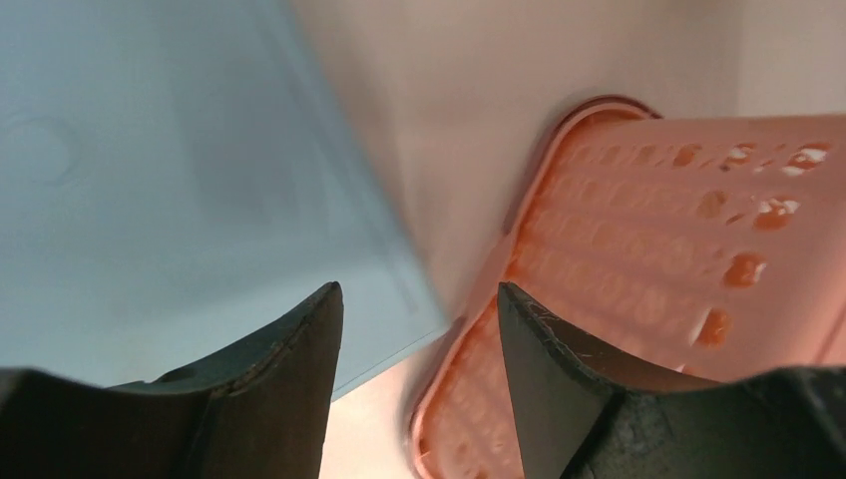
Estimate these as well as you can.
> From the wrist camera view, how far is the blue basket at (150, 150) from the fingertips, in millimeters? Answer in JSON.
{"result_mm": 170}
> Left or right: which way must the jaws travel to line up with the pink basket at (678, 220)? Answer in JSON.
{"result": "right"}
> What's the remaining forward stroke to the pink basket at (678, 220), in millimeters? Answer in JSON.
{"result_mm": 33}
